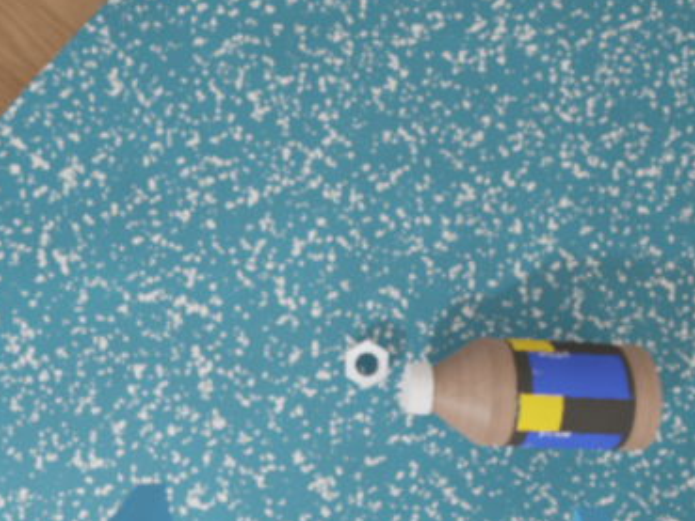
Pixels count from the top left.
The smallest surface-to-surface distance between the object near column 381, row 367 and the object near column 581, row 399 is 11 mm.
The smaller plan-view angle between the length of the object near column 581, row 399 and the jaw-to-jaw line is 0 degrees.
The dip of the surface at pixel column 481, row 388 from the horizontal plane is 35 degrees.
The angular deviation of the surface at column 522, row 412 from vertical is 77 degrees.
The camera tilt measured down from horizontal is 86 degrees.
